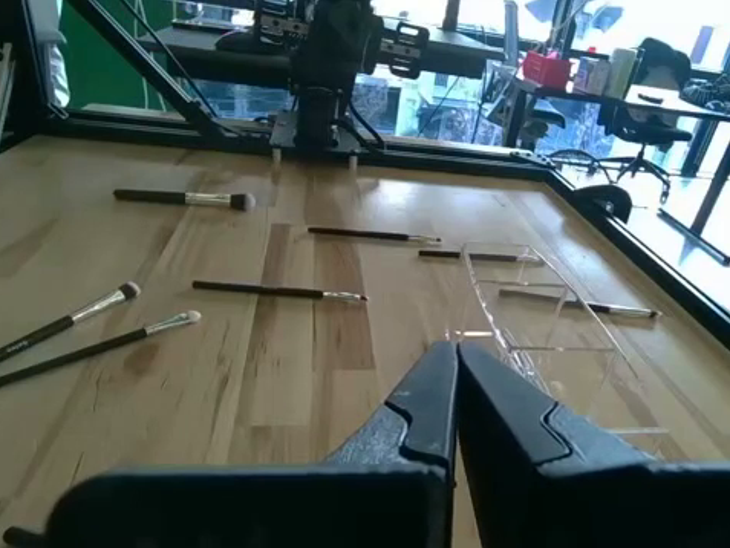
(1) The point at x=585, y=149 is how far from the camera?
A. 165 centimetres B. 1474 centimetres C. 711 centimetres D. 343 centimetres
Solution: D.
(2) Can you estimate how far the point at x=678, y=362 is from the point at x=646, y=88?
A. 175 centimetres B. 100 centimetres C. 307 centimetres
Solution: C.
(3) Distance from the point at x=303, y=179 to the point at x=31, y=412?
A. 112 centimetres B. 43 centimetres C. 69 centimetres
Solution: B.
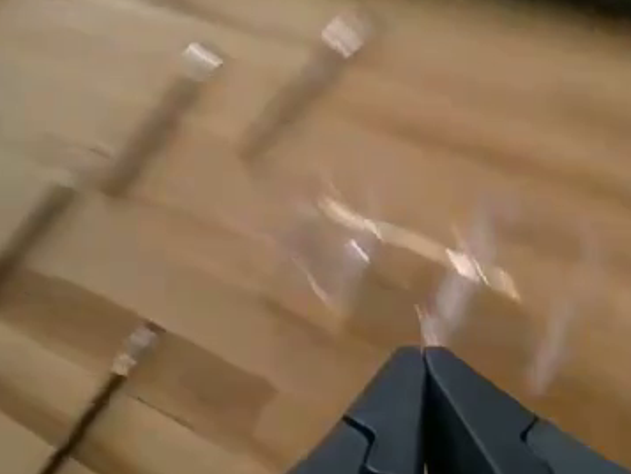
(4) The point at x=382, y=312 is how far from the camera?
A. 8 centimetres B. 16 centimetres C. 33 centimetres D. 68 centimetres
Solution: C.
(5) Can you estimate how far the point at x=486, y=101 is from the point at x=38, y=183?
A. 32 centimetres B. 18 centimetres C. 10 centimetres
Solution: A.
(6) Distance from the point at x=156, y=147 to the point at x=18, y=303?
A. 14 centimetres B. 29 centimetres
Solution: A.
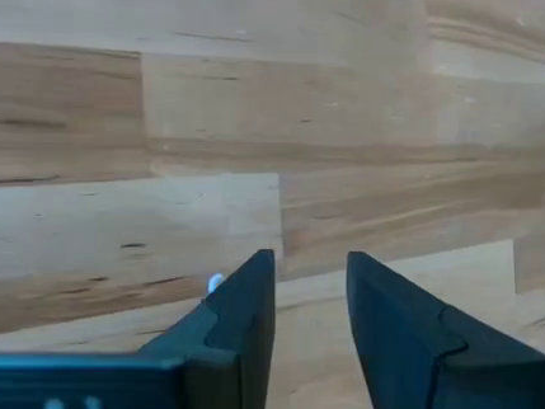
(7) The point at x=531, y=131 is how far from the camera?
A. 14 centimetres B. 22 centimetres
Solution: B.
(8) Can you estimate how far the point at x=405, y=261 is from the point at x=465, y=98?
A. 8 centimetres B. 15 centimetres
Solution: A.
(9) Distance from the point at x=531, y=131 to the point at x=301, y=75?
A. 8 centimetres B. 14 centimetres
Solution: B.
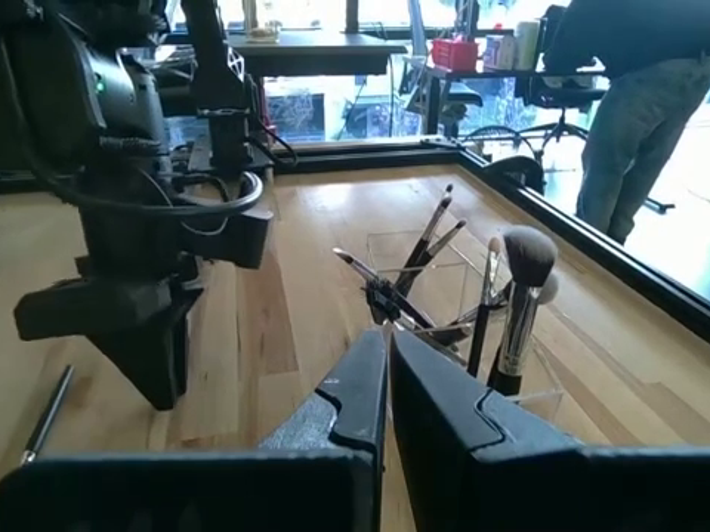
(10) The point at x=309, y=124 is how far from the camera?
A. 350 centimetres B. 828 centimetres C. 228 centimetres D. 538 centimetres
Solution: A.
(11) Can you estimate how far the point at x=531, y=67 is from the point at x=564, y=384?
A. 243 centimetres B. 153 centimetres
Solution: A.
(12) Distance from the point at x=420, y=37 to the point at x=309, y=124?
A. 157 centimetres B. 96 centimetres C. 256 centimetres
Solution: B.
